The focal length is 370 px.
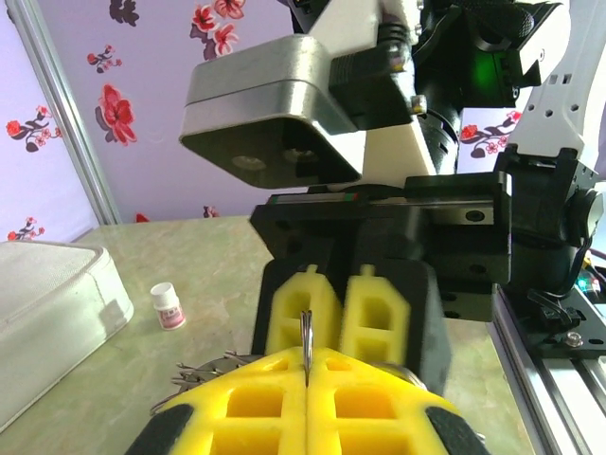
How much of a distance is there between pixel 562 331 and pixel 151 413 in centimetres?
37.5

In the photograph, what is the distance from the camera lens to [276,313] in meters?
0.130

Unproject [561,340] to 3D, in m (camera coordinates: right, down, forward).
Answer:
(0.227, 0.100, 0.323)

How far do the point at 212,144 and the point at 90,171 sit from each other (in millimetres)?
818

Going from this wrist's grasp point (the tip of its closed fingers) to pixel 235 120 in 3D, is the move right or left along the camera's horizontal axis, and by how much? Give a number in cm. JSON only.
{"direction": "left", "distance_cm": 1.7}

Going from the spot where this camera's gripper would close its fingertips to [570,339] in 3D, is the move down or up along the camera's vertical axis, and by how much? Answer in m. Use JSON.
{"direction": "down", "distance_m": 0.067}

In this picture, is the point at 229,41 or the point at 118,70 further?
the point at 118,70

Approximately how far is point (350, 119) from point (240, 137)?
0.095ft

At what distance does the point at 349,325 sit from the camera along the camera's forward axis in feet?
0.382

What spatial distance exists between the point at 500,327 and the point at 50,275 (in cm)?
48.0

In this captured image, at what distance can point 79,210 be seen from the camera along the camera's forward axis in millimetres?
784

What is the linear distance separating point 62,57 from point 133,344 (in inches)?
24.00

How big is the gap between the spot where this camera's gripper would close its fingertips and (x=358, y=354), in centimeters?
2.6

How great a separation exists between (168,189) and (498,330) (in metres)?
0.679

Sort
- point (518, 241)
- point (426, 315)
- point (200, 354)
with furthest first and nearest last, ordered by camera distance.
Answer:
point (200, 354) → point (518, 241) → point (426, 315)

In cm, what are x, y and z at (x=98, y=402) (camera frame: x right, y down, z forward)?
(-19.5, 16.7, 35.2)

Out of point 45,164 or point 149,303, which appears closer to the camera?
point 149,303

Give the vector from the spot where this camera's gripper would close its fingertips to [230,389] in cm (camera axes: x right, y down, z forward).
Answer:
(-1.5, 0.1, -2.5)

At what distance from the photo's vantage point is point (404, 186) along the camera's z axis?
13.4 centimetres

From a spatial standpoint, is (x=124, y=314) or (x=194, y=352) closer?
(x=194, y=352)

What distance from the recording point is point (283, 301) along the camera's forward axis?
0.131 meters

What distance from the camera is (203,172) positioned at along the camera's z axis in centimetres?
76.9

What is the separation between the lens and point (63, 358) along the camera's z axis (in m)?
0.383

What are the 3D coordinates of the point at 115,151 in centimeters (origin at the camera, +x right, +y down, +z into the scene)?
(-39.7, -16.1, 78.4)

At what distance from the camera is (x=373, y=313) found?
119 mm

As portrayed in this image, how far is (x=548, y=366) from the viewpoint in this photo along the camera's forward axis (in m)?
0.314

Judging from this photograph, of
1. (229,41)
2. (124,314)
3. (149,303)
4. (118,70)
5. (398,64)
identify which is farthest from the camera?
(118,70)
